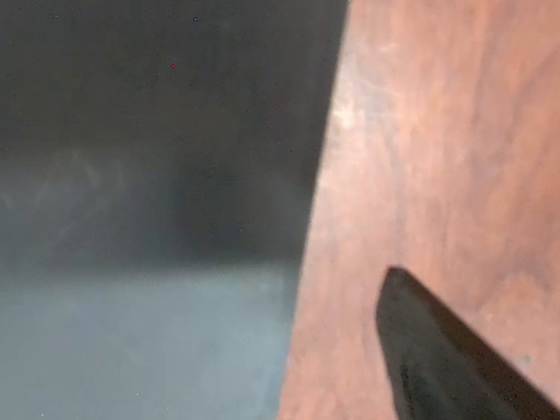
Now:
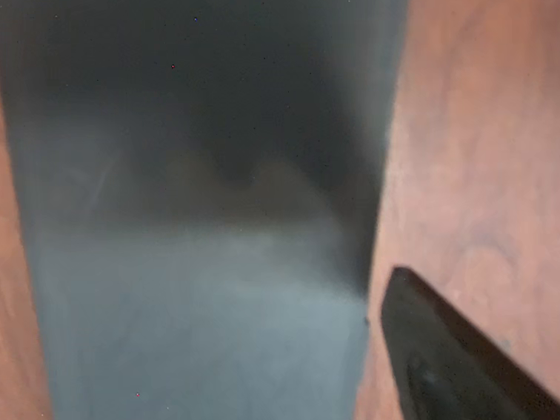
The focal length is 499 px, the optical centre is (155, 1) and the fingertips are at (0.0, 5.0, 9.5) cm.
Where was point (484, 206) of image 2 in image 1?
[530, 236]
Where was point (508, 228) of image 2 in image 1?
[548, 256]
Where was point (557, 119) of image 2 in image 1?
out of view
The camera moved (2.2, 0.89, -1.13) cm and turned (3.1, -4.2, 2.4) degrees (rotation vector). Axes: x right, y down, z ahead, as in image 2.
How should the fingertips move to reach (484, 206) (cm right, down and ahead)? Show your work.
Same point in image 1: (530, 236)
Lens distortion: small
Without the rotation = (530, 236) rotated by (-3.1, 4.2, -2.4) degrees = (614, 268)
Parallax in x = 614 − 484 = 130 px
Pixels from centre = 614 − 155 = 459 px
Depth = (focal length × move right − pixels from centre × move ahead) ÷ parallax = (499 × 2.2 − 459 × (-1.13)) ÷ 130 = (1097.8 − (-518.67)) ÷ 130 = 1616.47 ÷ 130 = 12.4 cm
Right of the camera ≈ 8.2 cm
Down from the camera ≈ 4.8 cm
Offset = (right, down, depth) − fingertips = (8.2, 4.8, 12.4) − (0.0, 5.0, 9.5) = (8.2, -0.2, 2.9) cm
If I closed now, would that point be between the fingertips? no
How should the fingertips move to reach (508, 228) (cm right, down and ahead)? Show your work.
Same point in image 1: (548, 256)
Lens distortion: small
Without the rotation = (548, 256) rotated by (-3.1, 4.2, -2.4) degrees = (637, 290)
Parallax in x = 637 − 508 = 129 px
Pixels from centre = 637 − 155 = 482 px
Depth = (focal length × move right − pixels from centre × move ahead) ÷ parallax = (499 × 2.2 − 482 × (-1.13)) ÷ 129 = (1097.8 − (-544.66)) ÷ 129 = 1642.46 ÷ 129 = 12.7 cm
Right of the camera ≈ 9.0 cm
Down from the camera ≈ 5.4 cm
Offset = (right, down, depth) − fingertips = (9.0, 5.4, 12.7) − (0.0, 5.0, 9.5) = (9.0, 0.4, 3.2) cm
If I closed now, would that point be between the fingertips? no
